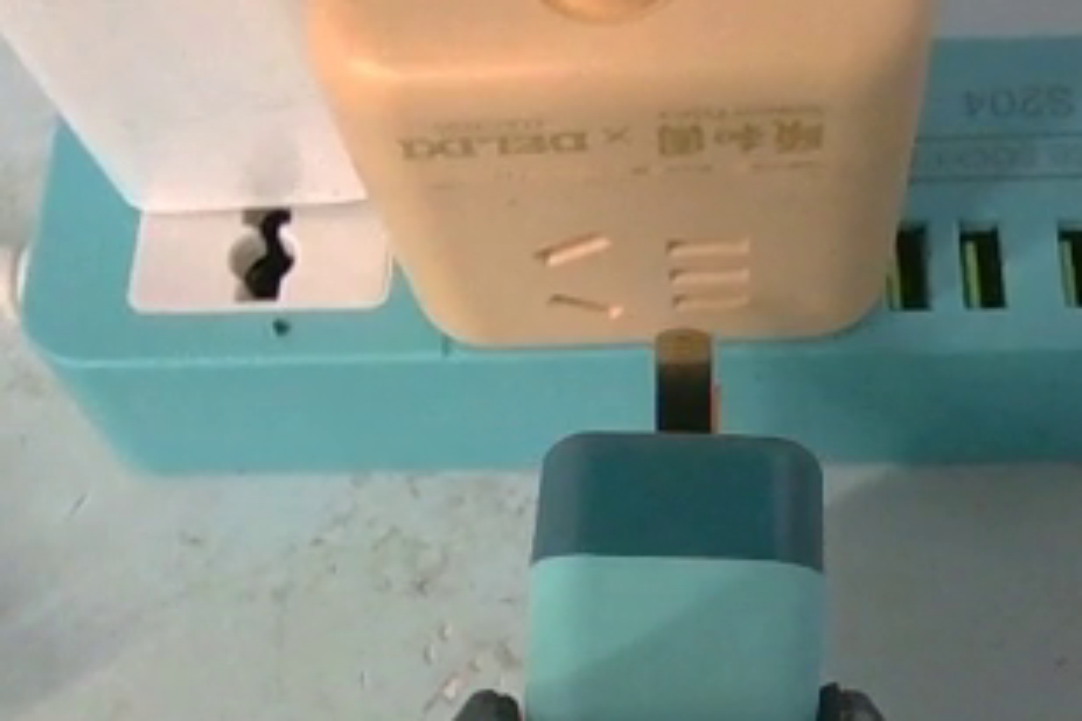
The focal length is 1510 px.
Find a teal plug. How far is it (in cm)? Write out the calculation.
Location: (674, 691)
Edge pixels: (529, 634), (823, 649)
Size in the image = sqrt((823 - 529)^2 + (649 - 634)^2) = 294 px
True size: about 2.6 cm
Distance = focal length * true size / size in the image = 1510 * 2.6 / 294 = 13.4 cm
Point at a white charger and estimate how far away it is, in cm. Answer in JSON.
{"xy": [159, 1], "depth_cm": 15.8}
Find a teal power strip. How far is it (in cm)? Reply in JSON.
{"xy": [1038, 337], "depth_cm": 18.4}
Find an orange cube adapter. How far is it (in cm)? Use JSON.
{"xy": [625, 22], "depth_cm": 13.0}
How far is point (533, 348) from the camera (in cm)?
18.1
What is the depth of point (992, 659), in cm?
19.9
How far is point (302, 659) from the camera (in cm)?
20.2
